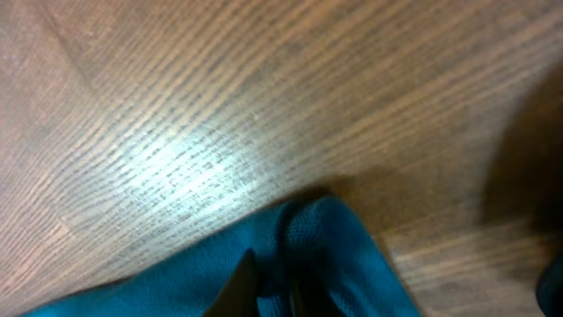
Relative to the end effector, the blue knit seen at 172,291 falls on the left.
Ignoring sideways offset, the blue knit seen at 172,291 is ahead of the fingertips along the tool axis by 1.8 cm.
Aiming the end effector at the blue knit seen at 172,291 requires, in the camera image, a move down.
